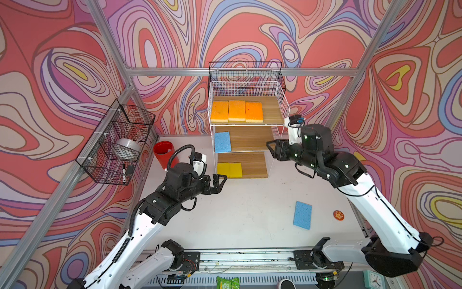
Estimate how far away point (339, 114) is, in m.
1.126
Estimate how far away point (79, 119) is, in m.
0.647
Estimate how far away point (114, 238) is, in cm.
82.3
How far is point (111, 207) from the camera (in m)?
0.808
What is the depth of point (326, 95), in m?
1.070
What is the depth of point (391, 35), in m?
0.764
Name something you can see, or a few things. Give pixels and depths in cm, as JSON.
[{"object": "orange flat sponge", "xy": [219, 113], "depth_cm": 70.7}, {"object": "aluminium frame post", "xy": [392, 11], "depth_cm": 73.3}]
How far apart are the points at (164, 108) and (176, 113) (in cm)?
7.8
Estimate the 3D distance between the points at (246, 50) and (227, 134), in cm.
42.7
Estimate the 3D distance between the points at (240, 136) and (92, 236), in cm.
74.4
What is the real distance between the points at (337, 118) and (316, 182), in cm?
46.0
